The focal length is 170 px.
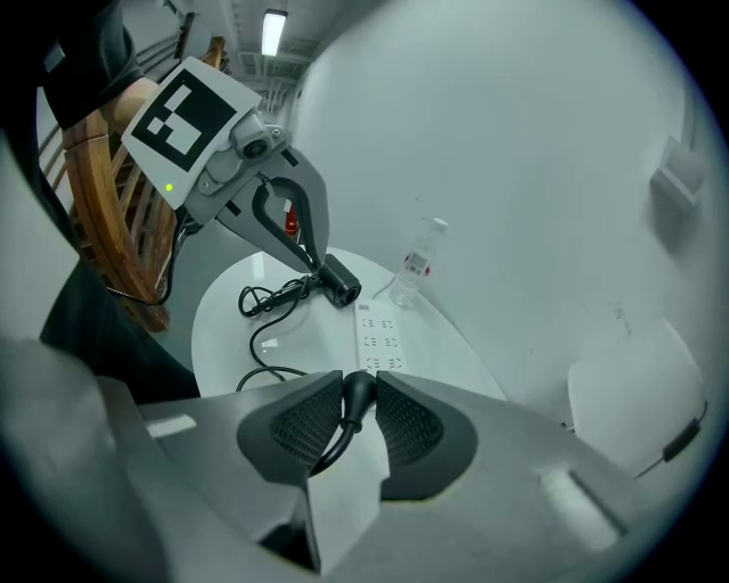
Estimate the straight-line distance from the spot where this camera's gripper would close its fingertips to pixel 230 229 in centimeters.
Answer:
14.9

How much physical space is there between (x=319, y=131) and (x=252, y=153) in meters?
1.636

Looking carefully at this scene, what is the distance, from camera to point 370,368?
275mm

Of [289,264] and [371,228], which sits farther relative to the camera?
[371,228]

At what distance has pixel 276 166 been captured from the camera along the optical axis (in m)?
0.118

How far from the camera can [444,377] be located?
32.4 centimetres

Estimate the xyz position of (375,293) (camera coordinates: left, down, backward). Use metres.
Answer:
(-0.033, 0.011, -0.457)

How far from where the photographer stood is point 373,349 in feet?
0.999

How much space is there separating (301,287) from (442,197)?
1.426ft

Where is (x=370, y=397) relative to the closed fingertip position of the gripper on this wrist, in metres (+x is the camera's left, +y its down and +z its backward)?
(-0.013, 0.023, -0.002)

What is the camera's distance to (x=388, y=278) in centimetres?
52.3

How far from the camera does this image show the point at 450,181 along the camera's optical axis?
385 mm

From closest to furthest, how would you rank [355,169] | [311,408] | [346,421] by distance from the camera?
[311,408] → [346,421] → [355,169]

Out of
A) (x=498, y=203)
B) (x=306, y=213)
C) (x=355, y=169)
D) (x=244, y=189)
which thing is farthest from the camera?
(x=355, y=169)

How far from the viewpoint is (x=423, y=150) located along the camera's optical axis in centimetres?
42.8

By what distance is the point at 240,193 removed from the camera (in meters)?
0.114

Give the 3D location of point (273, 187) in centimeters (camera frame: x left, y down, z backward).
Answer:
(8.3, -9.5, -13.6)

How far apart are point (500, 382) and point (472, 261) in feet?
1.039

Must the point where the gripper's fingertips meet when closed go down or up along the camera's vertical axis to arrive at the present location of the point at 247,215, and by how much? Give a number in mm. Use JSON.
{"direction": "up", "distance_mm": 115}

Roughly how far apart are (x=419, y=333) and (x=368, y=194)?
62.0 cm

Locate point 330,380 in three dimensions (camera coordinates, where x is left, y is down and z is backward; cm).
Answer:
(1.9, 5.6, -9.7)

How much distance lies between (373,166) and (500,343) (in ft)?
2.554

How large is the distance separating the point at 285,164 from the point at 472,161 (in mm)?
439

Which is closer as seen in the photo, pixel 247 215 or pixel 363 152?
pixel 247 215

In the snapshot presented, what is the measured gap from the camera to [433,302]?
0.505 meters

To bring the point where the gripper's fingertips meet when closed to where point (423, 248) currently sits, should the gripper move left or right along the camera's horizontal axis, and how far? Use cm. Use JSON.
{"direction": "right", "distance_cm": 13.3}
